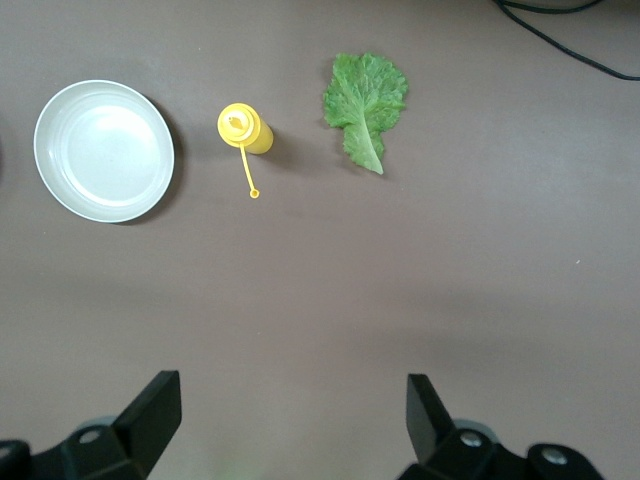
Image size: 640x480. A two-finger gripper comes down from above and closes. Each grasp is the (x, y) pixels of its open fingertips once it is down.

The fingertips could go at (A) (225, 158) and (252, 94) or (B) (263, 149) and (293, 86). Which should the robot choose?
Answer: A

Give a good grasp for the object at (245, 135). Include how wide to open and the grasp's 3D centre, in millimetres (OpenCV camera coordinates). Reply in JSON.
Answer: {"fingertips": [[223, 160], [256, 92]], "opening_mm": 86, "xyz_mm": [-95, -132, 445]}

